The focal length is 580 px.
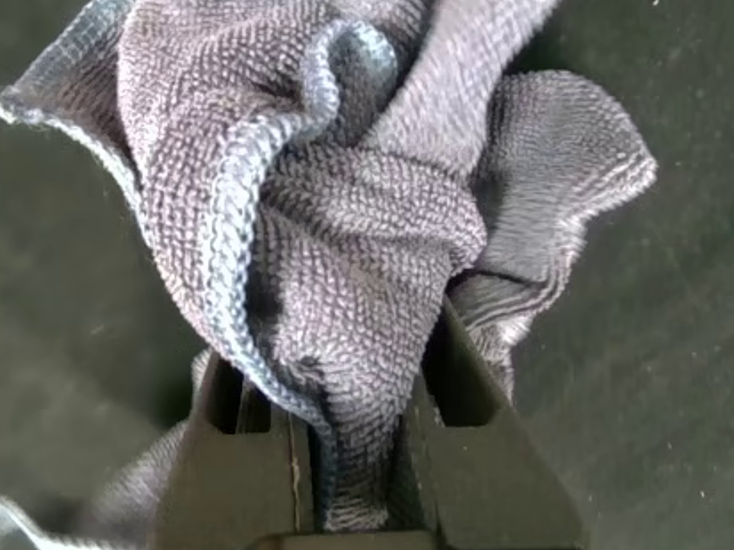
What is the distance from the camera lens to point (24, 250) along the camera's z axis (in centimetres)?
12.3

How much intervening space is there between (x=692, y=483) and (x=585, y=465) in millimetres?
31

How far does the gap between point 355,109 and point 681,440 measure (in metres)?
0.13

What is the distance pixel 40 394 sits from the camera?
5.45 inches

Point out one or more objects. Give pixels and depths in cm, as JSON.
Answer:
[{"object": "grey cloth", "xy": [341, 186], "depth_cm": 8.4}]

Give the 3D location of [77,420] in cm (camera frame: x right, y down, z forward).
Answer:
(-7.7, 3.9, 14.3)

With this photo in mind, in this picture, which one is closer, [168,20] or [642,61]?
[168,20]

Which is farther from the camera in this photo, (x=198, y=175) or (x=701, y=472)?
(x=701, y=472)

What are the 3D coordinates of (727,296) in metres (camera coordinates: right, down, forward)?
(0.083, 0.005, 0.148)

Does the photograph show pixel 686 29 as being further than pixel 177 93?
Yes

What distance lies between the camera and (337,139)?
0.286 feet

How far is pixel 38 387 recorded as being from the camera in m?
0.14

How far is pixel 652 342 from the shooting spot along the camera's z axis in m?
0.15

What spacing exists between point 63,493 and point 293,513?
0.12 meters

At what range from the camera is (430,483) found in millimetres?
75

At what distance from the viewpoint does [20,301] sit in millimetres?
128

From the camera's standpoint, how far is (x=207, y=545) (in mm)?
66

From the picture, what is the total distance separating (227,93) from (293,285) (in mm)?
29
